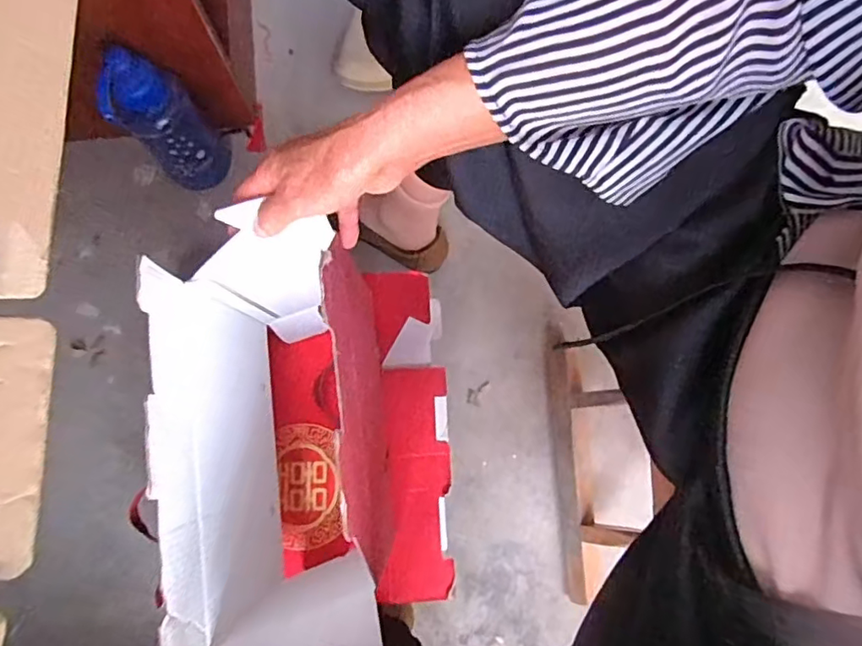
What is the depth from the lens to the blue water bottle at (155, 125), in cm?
70.0
